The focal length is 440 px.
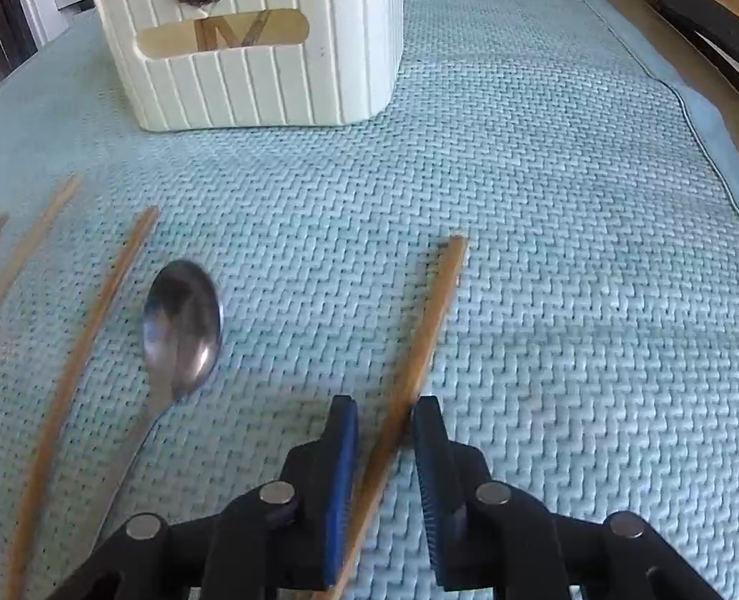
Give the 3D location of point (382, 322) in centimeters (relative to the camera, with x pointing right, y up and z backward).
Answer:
(0.4, -0.8, -15.0)

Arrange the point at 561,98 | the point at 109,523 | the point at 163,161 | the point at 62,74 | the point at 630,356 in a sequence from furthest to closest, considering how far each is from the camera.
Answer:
the point at 62,74
the point at 561,98
the point at 163,161
the point at 630,356
the point at 109,523

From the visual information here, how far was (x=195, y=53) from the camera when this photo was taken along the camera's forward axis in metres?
0.185

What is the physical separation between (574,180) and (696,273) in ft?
0.242

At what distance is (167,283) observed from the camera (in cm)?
13.1

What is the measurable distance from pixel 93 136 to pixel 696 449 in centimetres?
36.4

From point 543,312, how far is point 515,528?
99 millimetres

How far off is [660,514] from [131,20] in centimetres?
30.4

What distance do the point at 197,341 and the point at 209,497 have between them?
0.158 feet

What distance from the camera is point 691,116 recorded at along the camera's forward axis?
0.223m

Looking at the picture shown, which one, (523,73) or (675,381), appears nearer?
(675,381)

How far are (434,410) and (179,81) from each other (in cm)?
20.6

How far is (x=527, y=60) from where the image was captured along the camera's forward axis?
0.249 metres

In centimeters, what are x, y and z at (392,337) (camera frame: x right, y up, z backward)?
(0.8, -1.2, -14.6)

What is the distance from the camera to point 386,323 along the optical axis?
0.490 ft

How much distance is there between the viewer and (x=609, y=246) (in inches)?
6.49

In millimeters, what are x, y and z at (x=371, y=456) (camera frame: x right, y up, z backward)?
(0, -46, -123)

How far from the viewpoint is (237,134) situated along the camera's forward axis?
223mm

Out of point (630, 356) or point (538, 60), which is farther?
point (538, 60)

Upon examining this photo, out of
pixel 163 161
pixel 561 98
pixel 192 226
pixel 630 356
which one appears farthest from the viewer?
pixel 561 98

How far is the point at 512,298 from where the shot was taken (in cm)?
15.3

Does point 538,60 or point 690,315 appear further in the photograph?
point 538,60

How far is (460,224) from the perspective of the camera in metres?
0.174
